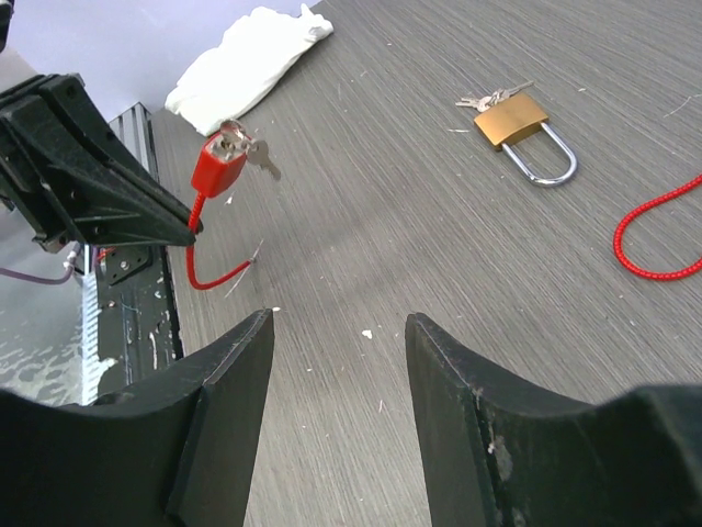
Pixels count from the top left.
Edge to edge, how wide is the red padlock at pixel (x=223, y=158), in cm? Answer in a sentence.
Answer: The real width of the red padlock at pixel (x=223, y=158) is roughly 2.3 centimetres.
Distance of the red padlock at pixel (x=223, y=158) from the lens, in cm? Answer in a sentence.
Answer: From where the picture was taken, the red padlock at pixel (x=223, y=158) is about 23.7 centimetres away.
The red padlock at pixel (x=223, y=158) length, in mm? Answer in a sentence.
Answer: The true length of the red padlock at pixel (x=223, y=158), not its pixel size, is 36 millimetres.
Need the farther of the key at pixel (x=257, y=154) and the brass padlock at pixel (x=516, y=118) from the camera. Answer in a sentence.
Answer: Looking at the key at pixel (x=257, y=154) and the brass padlock at pixel (x=516, y=118), the one further back is the brass padlock.
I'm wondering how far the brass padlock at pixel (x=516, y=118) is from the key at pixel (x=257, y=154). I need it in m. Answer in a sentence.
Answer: The segment joining the key at pixel (x=257, y=154) and the brass padlock at pixel (x=516, y=118) has a length of 0.287 metres.
